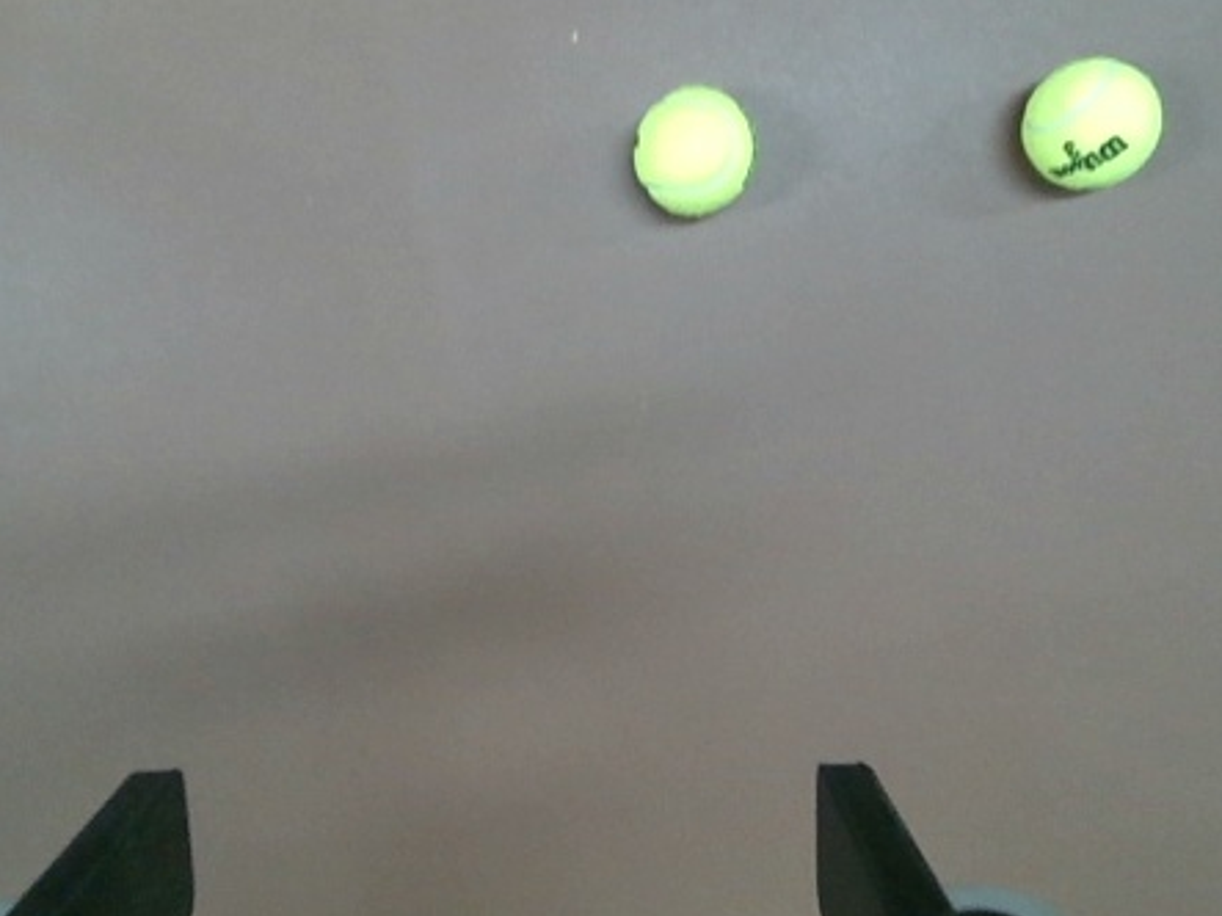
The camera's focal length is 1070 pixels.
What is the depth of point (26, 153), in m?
0.64
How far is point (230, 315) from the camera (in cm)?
65.0
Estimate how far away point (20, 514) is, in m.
0.68
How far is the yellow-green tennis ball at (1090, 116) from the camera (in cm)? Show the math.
Physical span ≈ 6.7 cm
Edges: (1090, 59), (1090, 188)
Span in pixels = 188 - 59 = 129 px
Distance from the camera = focal length · physical span / span in pixels = 1070 · 6.7 / 129 = 55.6 cm
